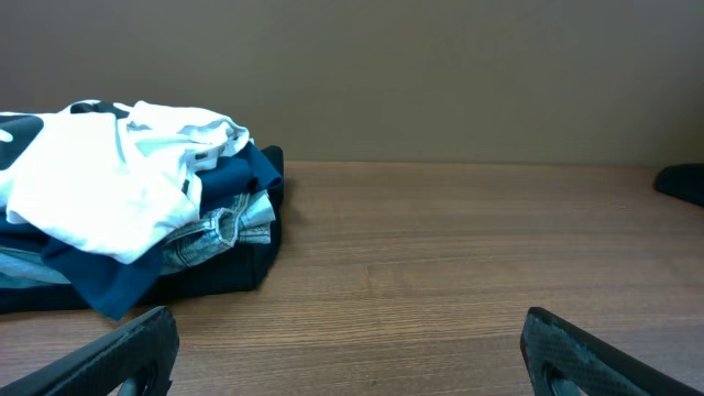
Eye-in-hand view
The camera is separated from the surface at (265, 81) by 21.4 inches.
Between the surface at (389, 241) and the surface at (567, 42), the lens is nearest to the surface at (389, 241).
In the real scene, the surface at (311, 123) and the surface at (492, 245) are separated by 13.2 inches, point to point.
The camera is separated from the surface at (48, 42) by 18.9 inches.
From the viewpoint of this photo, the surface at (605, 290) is 15.0 inches away.
